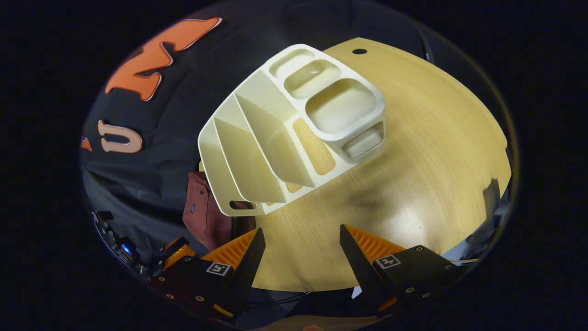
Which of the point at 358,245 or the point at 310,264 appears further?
the point at 310,264

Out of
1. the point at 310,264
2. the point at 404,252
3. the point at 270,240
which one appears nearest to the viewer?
the point at 404,252

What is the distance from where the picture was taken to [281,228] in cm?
36.2

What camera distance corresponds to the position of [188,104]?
1.158ft

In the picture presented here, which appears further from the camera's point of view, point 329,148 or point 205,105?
point 205,105

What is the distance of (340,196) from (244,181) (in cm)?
19.3

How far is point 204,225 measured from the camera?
15.52 inches

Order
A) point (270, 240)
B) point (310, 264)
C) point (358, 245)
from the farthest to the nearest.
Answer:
point (270, 240) → point (310, 264) → point (358, 245)

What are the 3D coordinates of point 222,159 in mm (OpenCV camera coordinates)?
(-200, -31, 371)

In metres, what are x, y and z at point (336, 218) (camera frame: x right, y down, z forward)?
(0.084, 0.113, 0.278)

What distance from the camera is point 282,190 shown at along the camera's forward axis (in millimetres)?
367

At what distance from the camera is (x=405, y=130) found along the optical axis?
216mm

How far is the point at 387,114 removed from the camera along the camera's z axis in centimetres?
24.3

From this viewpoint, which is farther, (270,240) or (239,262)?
(270,240)

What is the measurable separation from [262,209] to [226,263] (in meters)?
0.326

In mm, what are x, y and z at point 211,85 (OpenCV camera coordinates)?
(-262, -298, 334)

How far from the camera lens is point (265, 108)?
0.979 ft

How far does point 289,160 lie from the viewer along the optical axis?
29.2 cm

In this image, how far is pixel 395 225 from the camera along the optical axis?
202 mm

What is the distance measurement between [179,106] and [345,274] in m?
0.714

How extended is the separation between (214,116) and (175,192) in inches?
27.43

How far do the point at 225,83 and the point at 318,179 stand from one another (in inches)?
17.09

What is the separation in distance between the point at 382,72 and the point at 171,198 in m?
1.164
